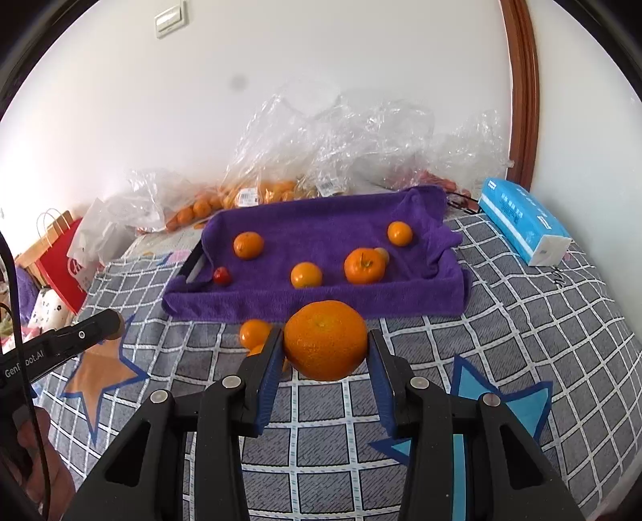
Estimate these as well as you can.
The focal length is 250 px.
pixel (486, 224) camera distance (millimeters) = 309
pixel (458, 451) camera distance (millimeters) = 124
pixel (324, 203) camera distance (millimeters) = 376
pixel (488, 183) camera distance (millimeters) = 314
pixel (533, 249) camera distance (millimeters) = 232
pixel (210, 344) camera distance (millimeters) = 229
